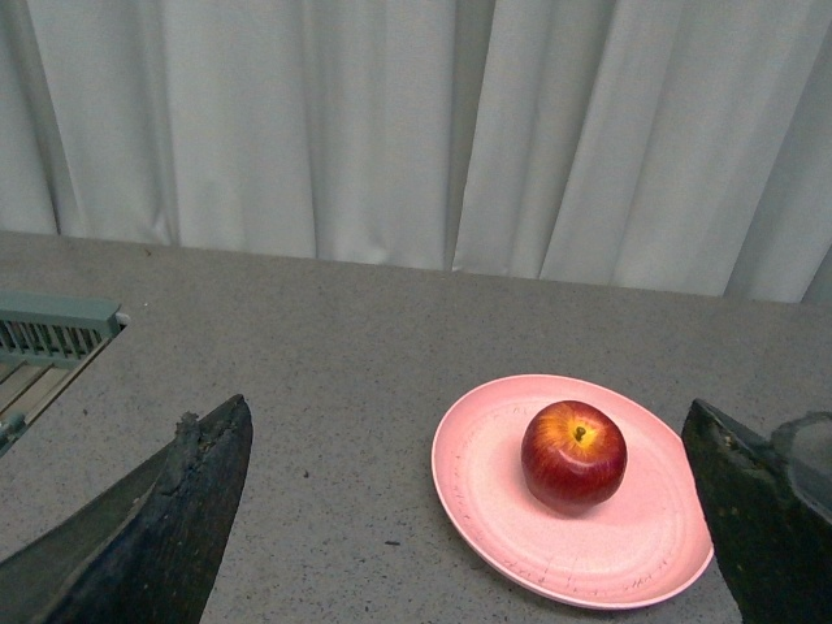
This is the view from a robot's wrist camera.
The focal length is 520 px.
- Which one is closer to the lens, the grey slatted grille or the apple, in this image? Answer in a sentence.
- Out of the grey slatted grille and the apple, closest to the camera is the apple.
- Would a 5 inches slot accommodate the apple widthwise? True or false?
- True.
- Now find how far the apple @ (573, 454) is from the grey slatted grille @ (46, 332). Report lengths in inches. Answer in a sentence.
- The straight-line distance between the grey slatted grille and the apple is 24.7 inches.
